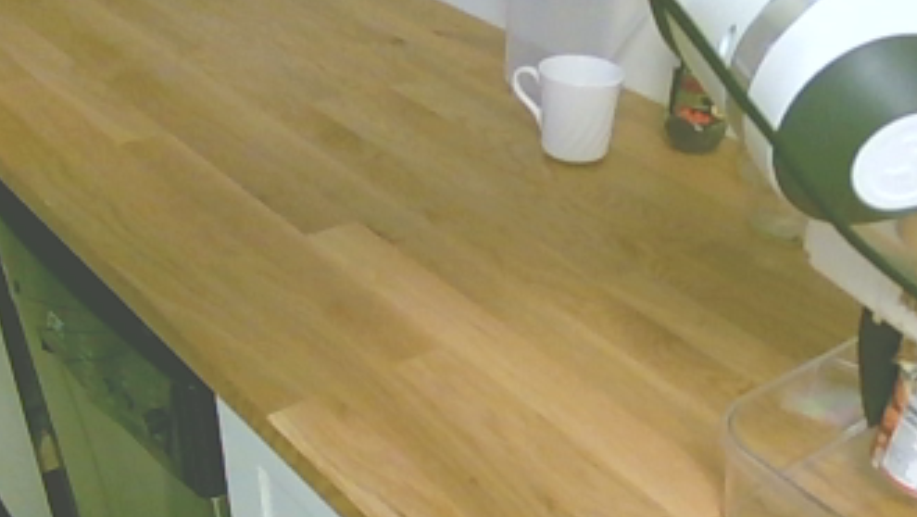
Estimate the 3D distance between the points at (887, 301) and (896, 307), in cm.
0.6
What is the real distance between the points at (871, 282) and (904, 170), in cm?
18.8
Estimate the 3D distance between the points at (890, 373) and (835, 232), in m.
0.10
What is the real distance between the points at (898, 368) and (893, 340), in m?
0.03
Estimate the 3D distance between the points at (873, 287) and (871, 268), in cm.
1.2
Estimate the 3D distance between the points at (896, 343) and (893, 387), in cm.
4.3
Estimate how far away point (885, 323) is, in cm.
61.3
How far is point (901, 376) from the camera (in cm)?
65.0
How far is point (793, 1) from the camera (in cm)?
41.3
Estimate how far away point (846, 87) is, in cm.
39.0
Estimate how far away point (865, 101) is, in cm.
39.0
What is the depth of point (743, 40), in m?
0.43
